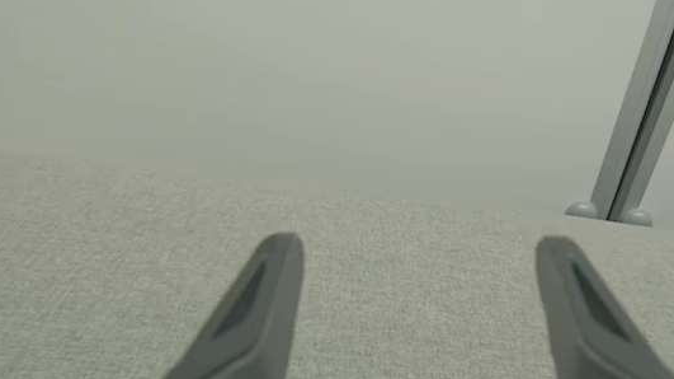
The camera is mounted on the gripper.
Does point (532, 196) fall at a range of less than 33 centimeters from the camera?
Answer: nope
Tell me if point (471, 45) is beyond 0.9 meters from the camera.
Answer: nope
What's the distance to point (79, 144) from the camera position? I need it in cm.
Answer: 78.4 centimeters
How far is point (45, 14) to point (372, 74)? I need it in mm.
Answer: 353 millimeters
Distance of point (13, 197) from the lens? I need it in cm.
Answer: 41.2 centimeters
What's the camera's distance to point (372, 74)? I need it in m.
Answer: 0.702 meters
